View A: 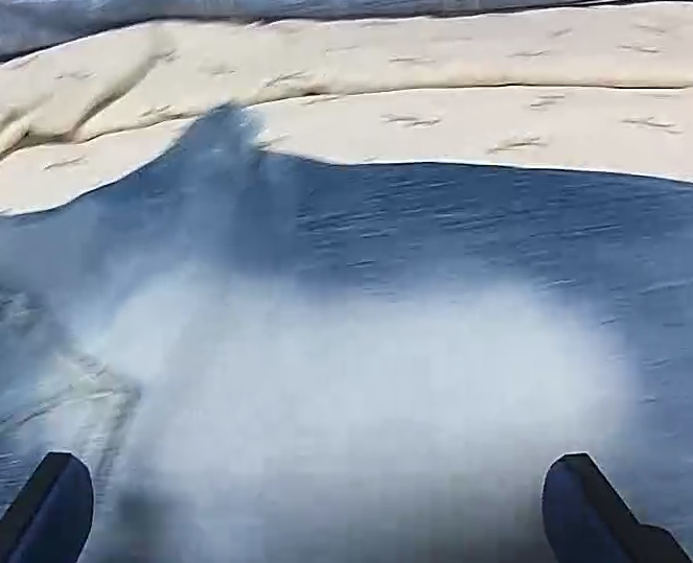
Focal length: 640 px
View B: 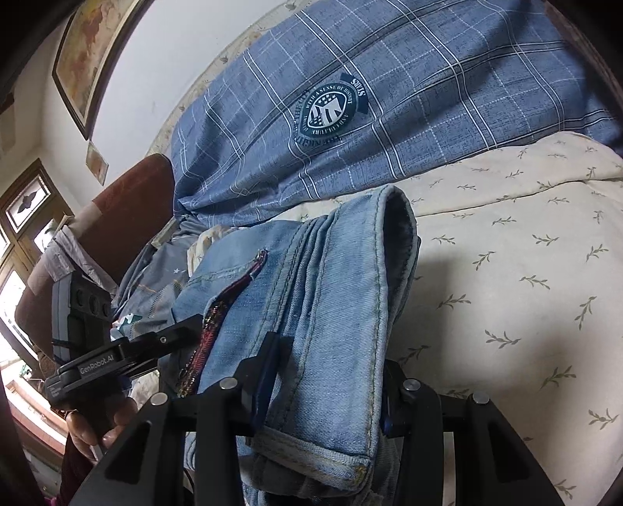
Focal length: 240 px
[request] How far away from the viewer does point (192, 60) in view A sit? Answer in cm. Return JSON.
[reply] {"result_cm": 36.6}
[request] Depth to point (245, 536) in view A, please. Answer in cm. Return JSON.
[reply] {"result_cm": 13.2}
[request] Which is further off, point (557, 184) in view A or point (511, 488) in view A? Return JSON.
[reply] {"result": "point (557, 184) in view A"}
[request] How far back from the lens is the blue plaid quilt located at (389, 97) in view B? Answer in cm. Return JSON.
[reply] {"result_cm": 28.8}
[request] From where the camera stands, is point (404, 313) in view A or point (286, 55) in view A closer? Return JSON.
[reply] {"result": "point (404, 313) in view A"}
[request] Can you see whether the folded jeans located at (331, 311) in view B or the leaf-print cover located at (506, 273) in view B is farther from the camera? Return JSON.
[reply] {"result": "leaf-print cover"}
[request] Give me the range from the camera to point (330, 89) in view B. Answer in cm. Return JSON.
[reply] {"result_cm": 33.0}
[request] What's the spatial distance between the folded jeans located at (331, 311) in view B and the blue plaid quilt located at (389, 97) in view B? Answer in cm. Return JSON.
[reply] {"result_cm": 36.5}
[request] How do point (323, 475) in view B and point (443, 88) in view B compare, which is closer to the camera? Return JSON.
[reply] {"result": "point (323, 475) in view B"}
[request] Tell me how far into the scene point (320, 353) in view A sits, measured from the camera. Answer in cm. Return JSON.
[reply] {"result_cm": 17.0}
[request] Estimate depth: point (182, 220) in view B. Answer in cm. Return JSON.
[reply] {"result_cm": 64.1}
